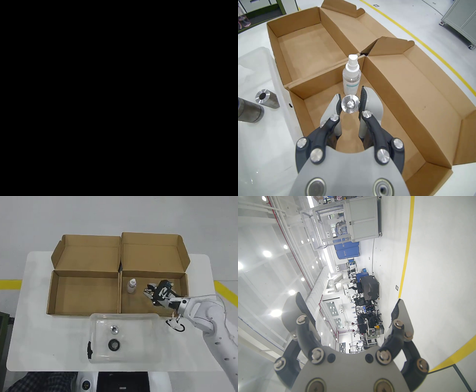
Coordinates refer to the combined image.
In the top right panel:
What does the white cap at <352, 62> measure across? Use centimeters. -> 2.1 centimeters
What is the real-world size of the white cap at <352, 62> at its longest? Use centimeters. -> 3.3 centimeters
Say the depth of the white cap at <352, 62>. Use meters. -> 0.148 meters
